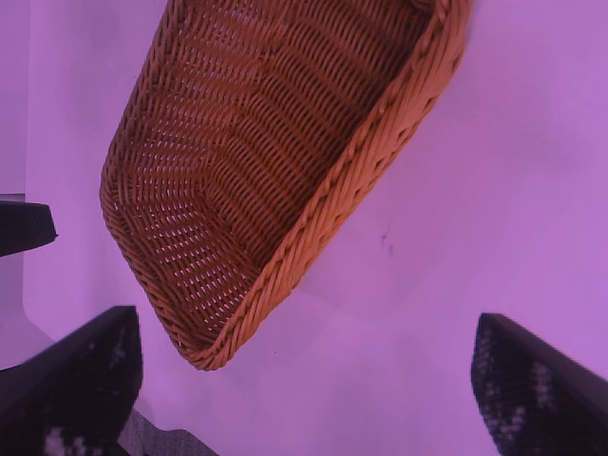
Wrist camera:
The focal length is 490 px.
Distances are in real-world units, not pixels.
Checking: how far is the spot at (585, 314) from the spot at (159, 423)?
37.4 cm
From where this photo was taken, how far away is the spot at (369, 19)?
30.1 cm
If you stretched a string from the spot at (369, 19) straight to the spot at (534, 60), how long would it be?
10.3 cm
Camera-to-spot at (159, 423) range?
45.3 cm
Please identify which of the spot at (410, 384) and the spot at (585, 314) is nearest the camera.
the spot at (585, 314)
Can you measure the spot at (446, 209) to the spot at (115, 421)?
21.1 cm
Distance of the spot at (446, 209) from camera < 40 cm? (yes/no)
yes
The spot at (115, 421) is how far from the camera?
10.7 cm
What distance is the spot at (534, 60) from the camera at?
24.5 cm
